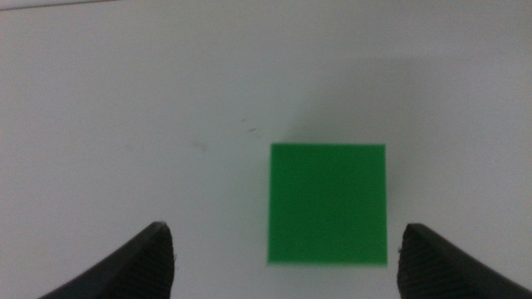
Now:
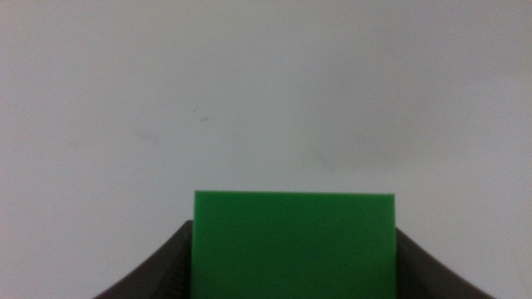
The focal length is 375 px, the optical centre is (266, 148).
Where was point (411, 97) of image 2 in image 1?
[459, 129]
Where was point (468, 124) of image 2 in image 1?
[516, 162]
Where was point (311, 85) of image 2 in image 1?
[353, 108]
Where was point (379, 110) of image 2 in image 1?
[424, 140]
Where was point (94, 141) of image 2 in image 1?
[120, 151]
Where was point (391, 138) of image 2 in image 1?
[435, 171]
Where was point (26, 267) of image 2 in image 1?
[45, 279]
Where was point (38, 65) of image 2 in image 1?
[63, 64]
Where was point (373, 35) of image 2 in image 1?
[424, 57]
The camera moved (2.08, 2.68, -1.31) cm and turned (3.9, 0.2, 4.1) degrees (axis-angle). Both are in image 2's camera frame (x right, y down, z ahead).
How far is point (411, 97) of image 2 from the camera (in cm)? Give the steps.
Match in image 1: (459, 129)
Lens distortion: small
Without the rotation = (459, 129) rotated by (-3.9, -0.2, -4.1) degrees = (456, 141)
Parallax in x = 456 - 411 = 45 px
Pixels from centre = 456 - 266 = 190 px
Depth = (focal length * move right - pixels from centre * move ahead) / parallax = (375 * 2.08 - 190 * (-1.31)) / 45 = (780 - (-248.9)) / 45 = 1028.9 / 45 = 22.9 cm
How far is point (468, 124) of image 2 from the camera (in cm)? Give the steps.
Match in image 1: (516, 162)
Lens distortion: small
Without the rotation = (516, 162) rotated by (-3.9, -0.2, -4.1) degrees = (516, 170)
Parallax in x = 516 - 468 = 48 px
Pixels from centre = 516 - 266 = 250 px
Depth = (focal length * move right - pixels from centre * move ahead) / parallax = (375 * 2.08 - 250 * (-1.31)) / 48 = (780 - (-327.5)) / 48 = 1107.5 / 48 = 23.1 cm
